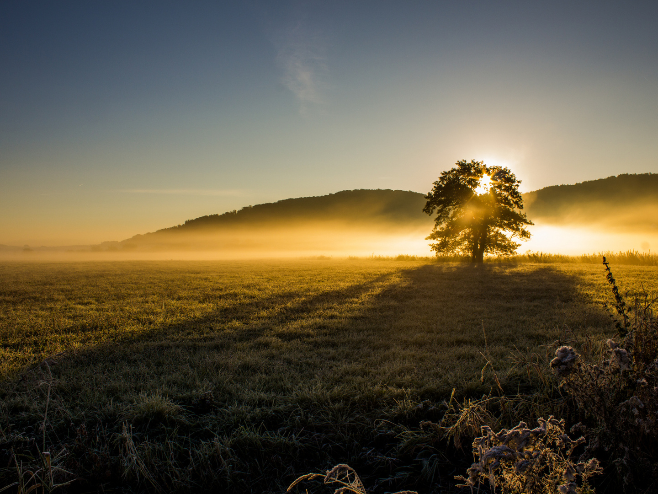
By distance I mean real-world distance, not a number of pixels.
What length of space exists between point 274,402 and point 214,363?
1551 mm

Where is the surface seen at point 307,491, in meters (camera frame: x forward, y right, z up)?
(2.24, -0.14, -1.59)

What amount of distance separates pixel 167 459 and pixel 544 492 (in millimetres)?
2442

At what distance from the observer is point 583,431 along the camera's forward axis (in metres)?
2.28

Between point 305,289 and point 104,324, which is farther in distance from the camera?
point 305,289

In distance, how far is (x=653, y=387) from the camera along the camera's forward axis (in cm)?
214

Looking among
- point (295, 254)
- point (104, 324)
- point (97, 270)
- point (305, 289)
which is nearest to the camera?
point (104, 324)

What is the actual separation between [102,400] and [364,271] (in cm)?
1413

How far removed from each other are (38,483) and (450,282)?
11846 millimetres

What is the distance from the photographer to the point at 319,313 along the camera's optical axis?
7.81m

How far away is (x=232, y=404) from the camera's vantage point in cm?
346

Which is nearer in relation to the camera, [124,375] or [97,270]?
[124,375]

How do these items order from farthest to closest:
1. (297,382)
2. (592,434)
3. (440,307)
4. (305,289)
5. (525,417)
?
(305,289)
(440,307)
(297,382)
(525,417)
(592,434)

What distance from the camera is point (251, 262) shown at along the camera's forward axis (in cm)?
2629

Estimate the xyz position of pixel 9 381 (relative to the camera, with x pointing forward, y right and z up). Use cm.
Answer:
(415, -382, -161)

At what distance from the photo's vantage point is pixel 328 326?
21.9 feet

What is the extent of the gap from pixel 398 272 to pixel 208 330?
1122 cm

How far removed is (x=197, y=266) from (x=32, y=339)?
16279 millimetres

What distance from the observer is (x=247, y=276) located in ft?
50.5

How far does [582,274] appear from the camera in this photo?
13.3m

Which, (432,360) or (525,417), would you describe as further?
(432,360)

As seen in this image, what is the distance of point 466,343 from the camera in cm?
542

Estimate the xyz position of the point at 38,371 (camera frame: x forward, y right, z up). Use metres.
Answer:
(4.35, -3.65, -1.56)
